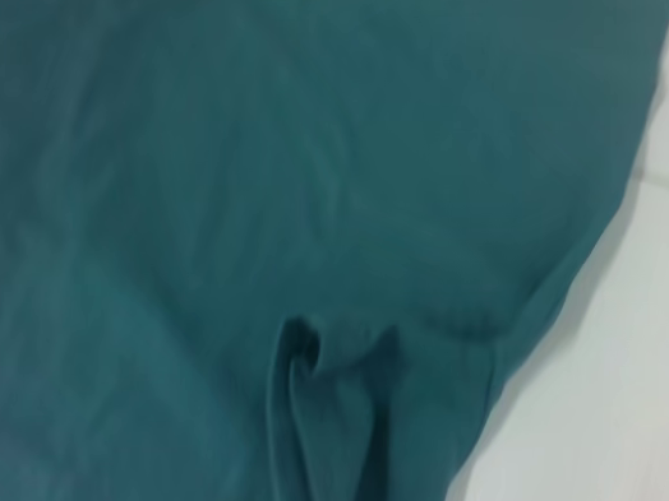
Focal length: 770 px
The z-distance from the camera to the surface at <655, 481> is 11.5 inches.
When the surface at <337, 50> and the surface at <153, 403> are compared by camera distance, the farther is the surface at <337, 50>.
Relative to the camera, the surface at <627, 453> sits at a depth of 11.7 inches.
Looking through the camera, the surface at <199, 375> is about 11.9 inches away.
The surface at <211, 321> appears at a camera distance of 12.4 inches.
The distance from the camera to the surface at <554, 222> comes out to 13.5 inches.
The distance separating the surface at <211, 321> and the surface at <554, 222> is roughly 6.1 inches.
